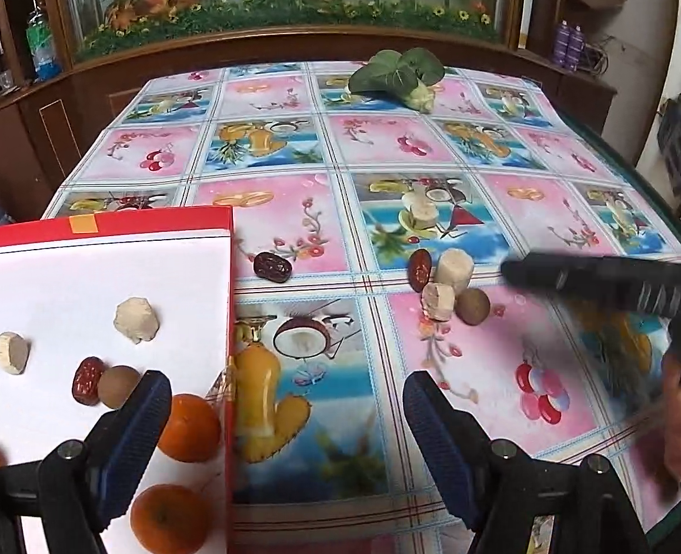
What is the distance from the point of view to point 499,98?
0.55 m

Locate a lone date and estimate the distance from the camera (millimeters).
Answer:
(273, 266), 235 millimeters

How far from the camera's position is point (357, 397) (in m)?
0.19

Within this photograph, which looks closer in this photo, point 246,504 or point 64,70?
point 246,504

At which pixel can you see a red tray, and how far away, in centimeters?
(150, 224), 24.4 centimeters

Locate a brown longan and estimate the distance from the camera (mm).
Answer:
(117, 385), 152 mm

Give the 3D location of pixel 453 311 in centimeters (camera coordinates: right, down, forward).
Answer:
(7.6, 2.3, 23.5)

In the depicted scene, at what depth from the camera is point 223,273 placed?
23.7 centimetres

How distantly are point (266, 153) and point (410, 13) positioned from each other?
123.1 centimetres

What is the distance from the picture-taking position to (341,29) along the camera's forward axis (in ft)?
3.52

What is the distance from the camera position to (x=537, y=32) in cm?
120.7

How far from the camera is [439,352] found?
213 mm

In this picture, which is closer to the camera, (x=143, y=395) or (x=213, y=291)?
(x=143, y=395)

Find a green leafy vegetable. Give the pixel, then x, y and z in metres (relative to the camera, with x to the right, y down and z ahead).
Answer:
(400, 73), at (0.092, -0.282, 0.448)

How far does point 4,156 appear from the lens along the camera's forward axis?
92.2 cm

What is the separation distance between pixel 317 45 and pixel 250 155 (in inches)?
39.77

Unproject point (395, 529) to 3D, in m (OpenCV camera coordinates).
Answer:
(0.031, 0.119, 0.141)

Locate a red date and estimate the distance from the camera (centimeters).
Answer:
[88, 379], 15.2 centimeters

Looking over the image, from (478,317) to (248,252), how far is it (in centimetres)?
16.7

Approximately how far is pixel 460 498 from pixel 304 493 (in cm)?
10.6

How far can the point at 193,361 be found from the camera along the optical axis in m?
0.19

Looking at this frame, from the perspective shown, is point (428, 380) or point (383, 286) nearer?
point (428, 380)
